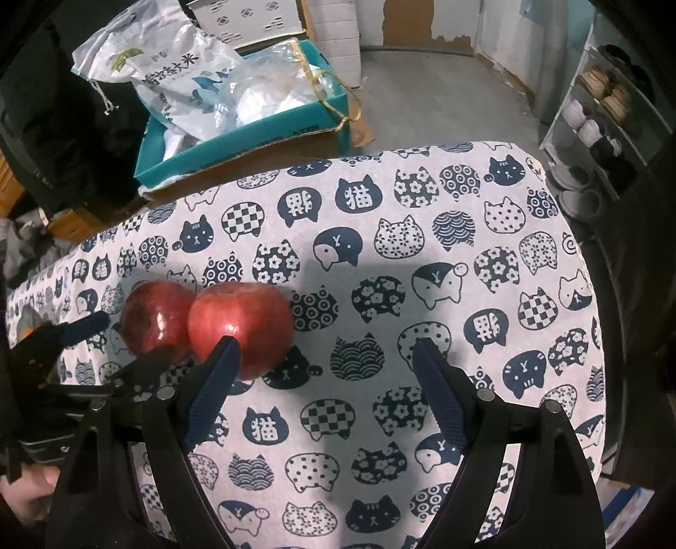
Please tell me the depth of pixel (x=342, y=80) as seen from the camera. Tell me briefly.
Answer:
It's 81.9 cm away.
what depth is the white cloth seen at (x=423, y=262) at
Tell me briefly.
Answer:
Somewhere near 20.0 cm.
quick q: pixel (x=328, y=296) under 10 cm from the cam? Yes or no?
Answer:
No
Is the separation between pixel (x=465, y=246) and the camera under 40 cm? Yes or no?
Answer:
Yes
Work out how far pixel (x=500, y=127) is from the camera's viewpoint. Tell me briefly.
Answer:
Estimated at 73.1 cm.
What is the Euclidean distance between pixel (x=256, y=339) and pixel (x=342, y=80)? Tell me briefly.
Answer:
Somewhere around 105.0 cm.
